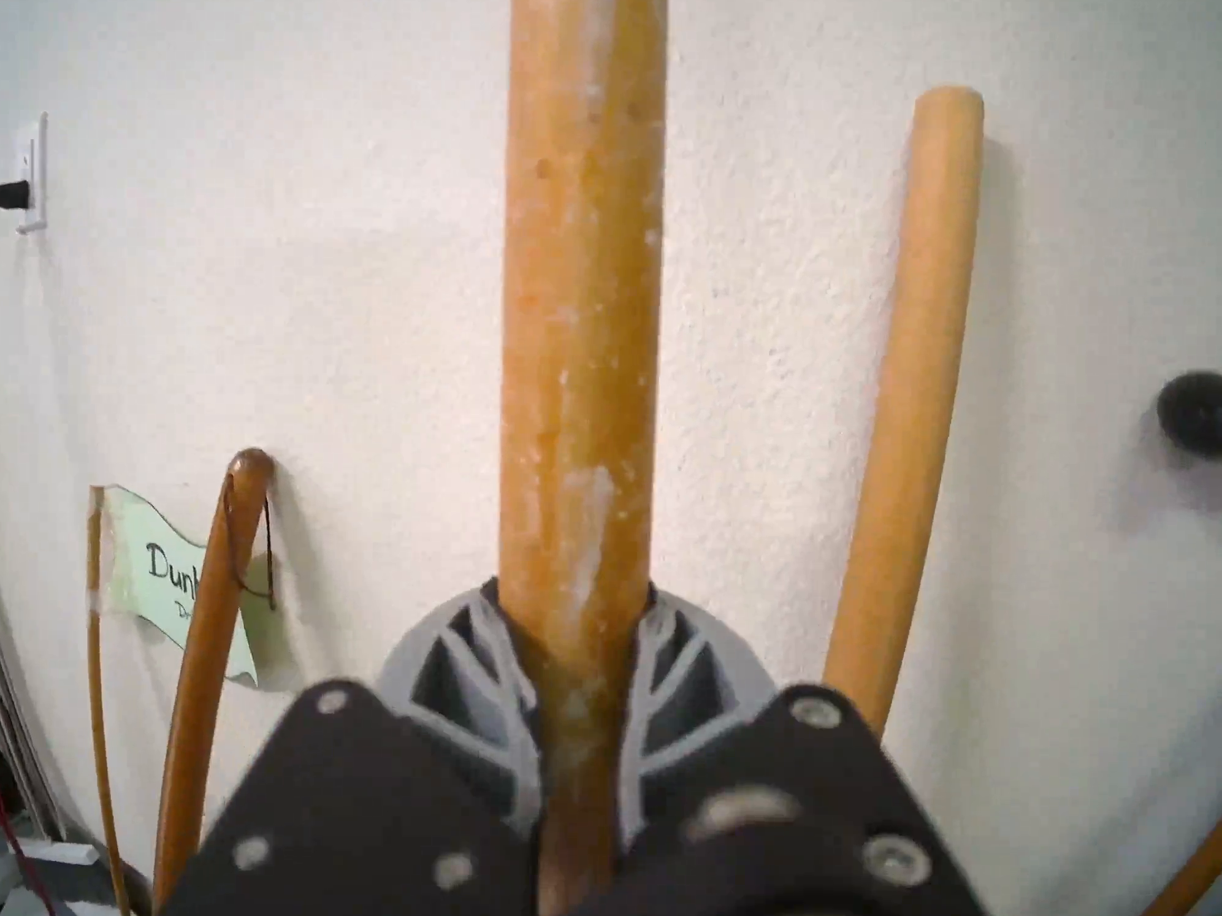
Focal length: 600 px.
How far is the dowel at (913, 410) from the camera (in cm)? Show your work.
True size: about 3.0 cm
Edges: (875, 404), (952, 417)
Size in the image = sqrt((952 - 875)^2 + (417 - 404)^2) = 78 px
Distance = focal length * true size / size in the image = 600 * 3.0 / 78 = 23.1 cm
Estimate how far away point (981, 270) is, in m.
0.26
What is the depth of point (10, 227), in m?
0.54
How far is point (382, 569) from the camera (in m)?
0.42
